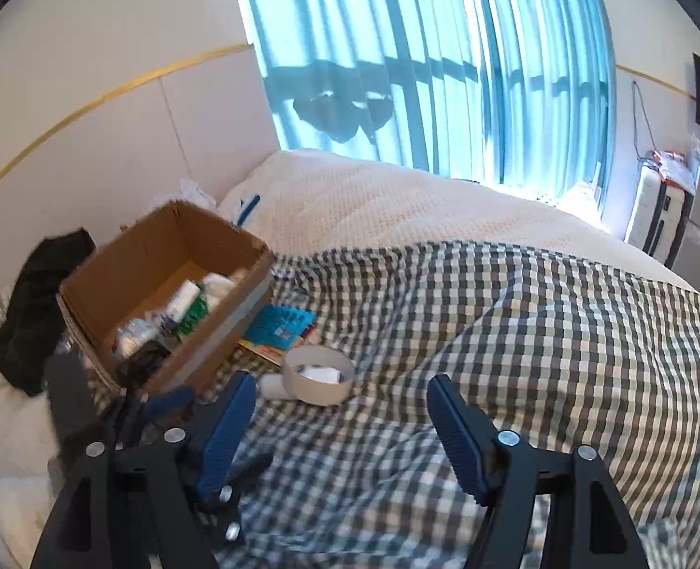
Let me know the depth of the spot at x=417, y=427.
Its depth is about 26.1 cm.
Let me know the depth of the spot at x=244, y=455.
Its depth is about 27.0 cm.
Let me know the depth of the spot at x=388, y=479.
Its depth is about 20.9 cm.
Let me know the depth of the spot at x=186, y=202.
Its depth is about 42.3 cm.
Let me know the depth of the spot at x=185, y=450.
Its depth is about 6.1 cm.
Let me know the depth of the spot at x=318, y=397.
Its depth is about 30.1 cm.
